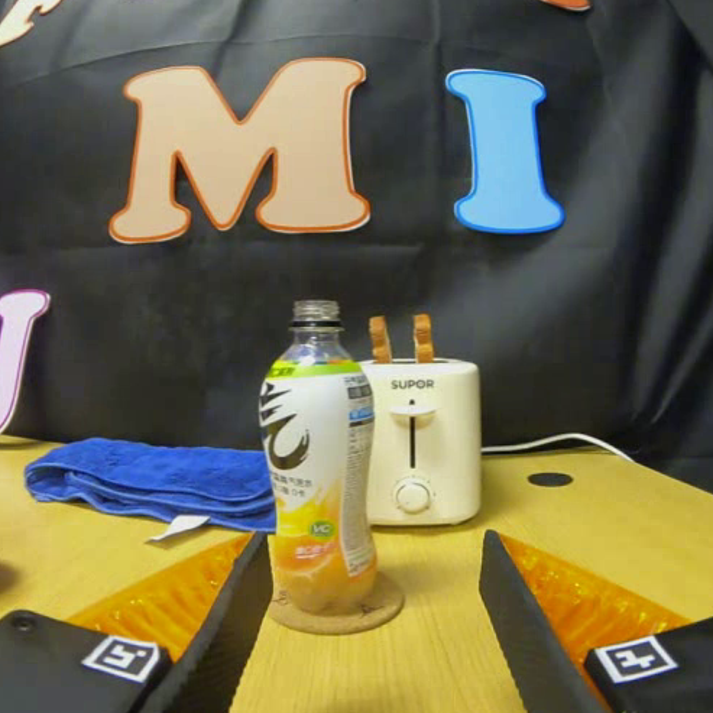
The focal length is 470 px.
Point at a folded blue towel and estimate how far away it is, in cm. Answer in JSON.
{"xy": [152, 479], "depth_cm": 43.6}
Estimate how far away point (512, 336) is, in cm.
68.1
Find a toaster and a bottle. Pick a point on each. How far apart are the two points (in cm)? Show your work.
Toaster: pixel (415, 440), depth ≈ 42.8 cm
Bottle: pixel (318, 462), depth ≈ 24.1 cm
Difference across the image ≈ 7.1 cm
Depth difference = 42.8 − 24.1 = 18.7 cm
Straight-line distance = √(difference across the image² + depth difference²) = √(7.1² + 18.7²) = 20.0 cm
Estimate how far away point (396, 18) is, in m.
0.647
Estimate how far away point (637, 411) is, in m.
0.694
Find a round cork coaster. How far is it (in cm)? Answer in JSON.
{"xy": [339, 622], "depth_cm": 23.9}
